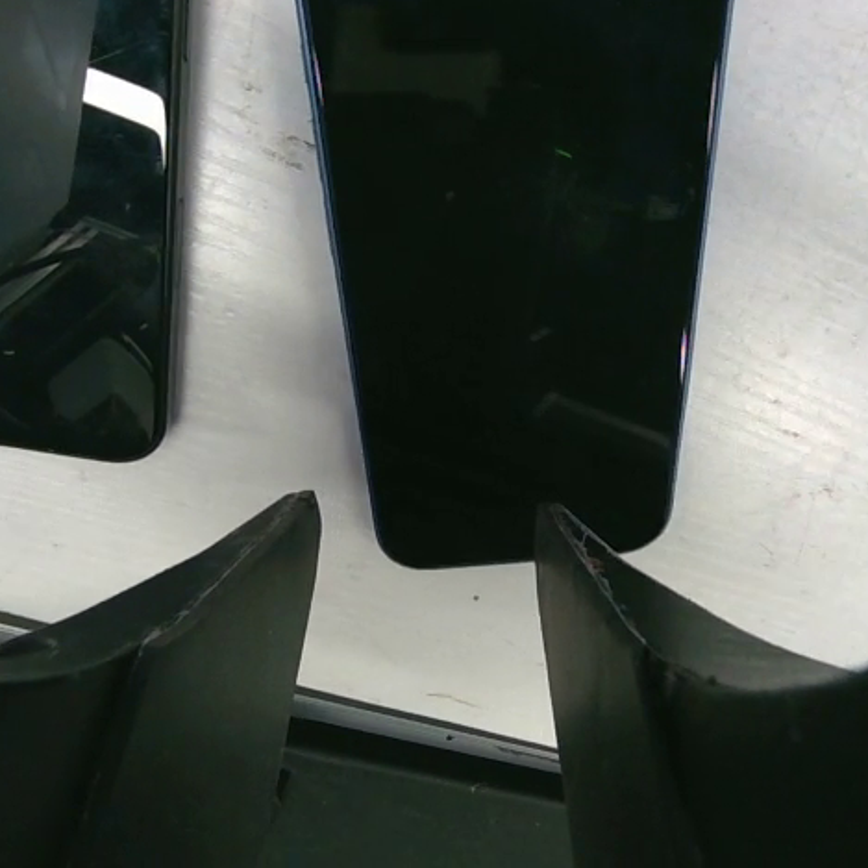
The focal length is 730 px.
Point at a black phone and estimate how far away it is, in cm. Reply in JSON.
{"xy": [515, 132], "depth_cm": 13.3}
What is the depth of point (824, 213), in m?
0.150
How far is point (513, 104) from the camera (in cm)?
13.0
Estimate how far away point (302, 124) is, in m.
0.136
